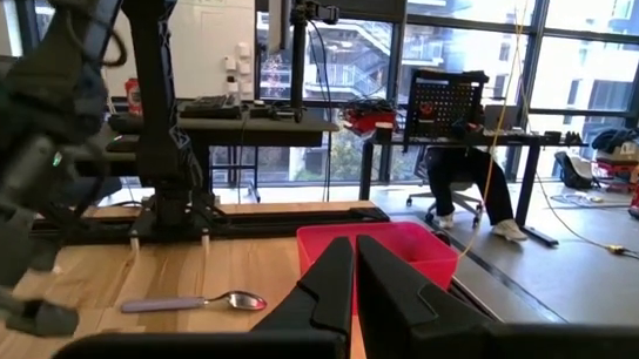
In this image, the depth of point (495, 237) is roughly 290.6 centimetres.
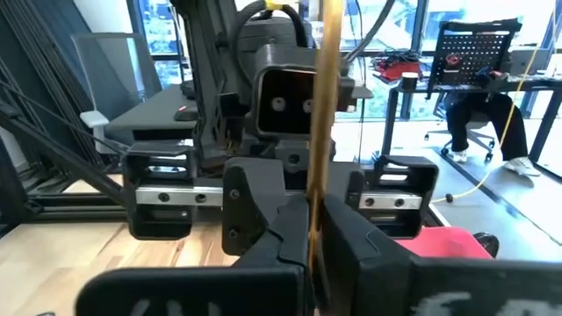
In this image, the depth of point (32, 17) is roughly 216.7 centimetres.
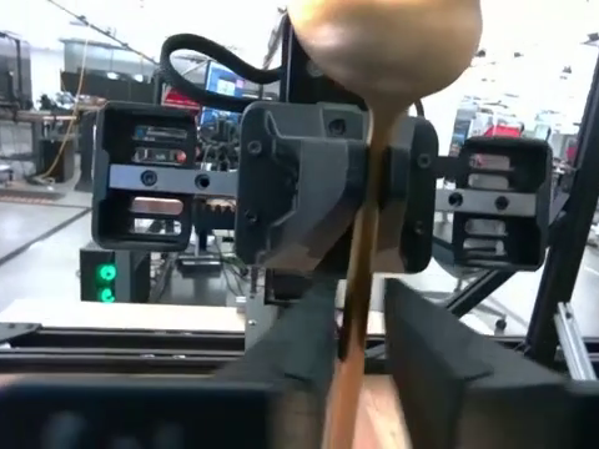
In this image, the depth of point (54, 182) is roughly 523.7 centimetres.
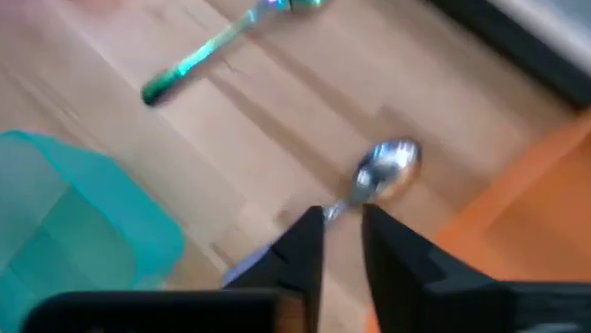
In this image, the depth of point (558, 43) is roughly 19.2 centimetres.
